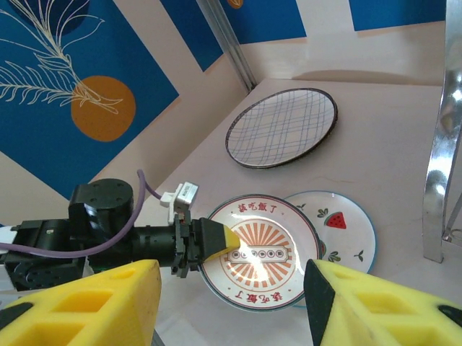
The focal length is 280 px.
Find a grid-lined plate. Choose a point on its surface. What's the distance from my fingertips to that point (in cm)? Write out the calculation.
Where the fingertips would meet: pixel (233, 274), depth ≈ 9.4 cm
Grid-lined plate: pixel (279, 129), depth ≈ 66.0 cm
Ahead = object depth - fingertip depth = 66.0 - 9.4 = 56.6 cm
Right of the fingertips ≈ 11.5 cm
Down from the fingertips ≈ -13.5 cm
Straight-line distance = sqrt(ahead^2 + right^2 + down^2) = sqrt(56.6^2 + 11.5^2 + (-13.5)^2) = 59.3 cm
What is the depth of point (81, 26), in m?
0.634
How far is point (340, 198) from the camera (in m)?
0.492
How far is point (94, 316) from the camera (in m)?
0.060
